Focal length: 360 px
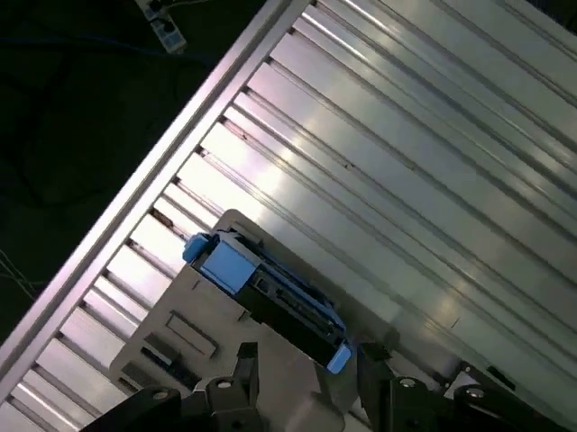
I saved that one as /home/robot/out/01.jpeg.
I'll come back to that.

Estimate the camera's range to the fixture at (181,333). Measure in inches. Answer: 13.7 inches from the camera.
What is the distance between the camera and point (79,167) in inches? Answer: It's about 47.3 inches away.
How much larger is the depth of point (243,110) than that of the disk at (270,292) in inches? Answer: 6.4 inches.
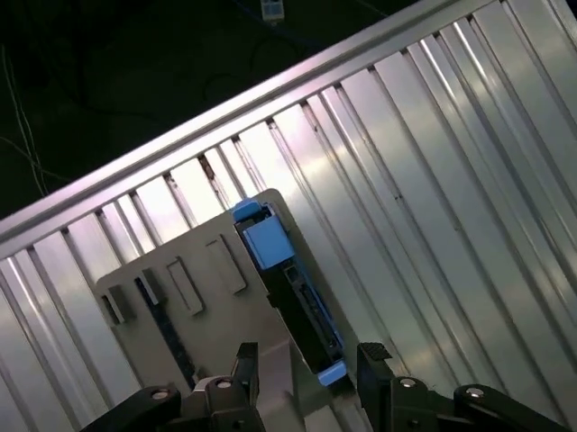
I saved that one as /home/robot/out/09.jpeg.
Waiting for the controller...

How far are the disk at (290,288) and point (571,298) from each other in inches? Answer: 13.1 inches
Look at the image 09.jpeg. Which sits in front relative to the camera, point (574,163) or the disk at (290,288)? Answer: Looks like the disk at (290,288).
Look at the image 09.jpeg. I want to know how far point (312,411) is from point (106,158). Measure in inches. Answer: I get 44.5 inches.
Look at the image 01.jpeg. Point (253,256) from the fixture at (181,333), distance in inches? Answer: Around 6.4 inches, point to point.
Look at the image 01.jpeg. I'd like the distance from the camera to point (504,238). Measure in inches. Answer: It's roughly 14.5 inches from the lens.
